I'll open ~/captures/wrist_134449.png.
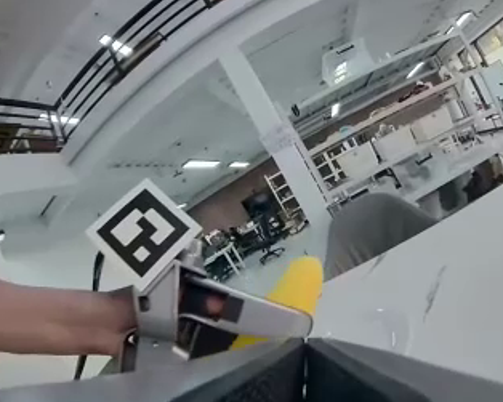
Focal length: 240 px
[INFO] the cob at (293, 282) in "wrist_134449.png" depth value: 0.229 metres
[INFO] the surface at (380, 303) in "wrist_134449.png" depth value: 0.288 metres
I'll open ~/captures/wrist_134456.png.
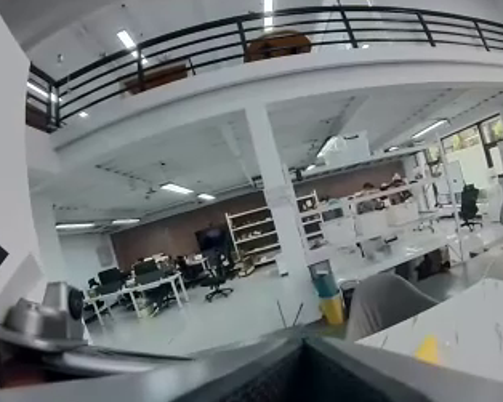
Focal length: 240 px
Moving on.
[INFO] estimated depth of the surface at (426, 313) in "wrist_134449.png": 0.215 metres
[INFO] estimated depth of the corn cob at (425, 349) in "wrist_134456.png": 0.448 metres
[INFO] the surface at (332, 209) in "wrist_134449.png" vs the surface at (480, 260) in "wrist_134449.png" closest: the surface at (480, 260) in "wrist_134449.png"
